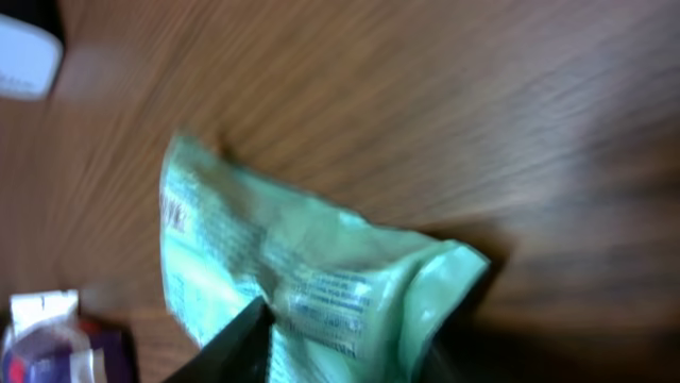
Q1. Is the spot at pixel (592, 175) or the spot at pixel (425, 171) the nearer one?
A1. spot at pixel (592, 175)

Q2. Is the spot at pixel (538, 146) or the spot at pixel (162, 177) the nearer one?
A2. spot at pixel (538, 146)

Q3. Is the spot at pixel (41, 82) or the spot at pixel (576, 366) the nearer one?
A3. spot at pixel (576, 366)

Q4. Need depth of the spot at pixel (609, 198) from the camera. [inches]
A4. 2.7

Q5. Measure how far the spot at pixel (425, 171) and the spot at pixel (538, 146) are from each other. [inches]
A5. 1.1

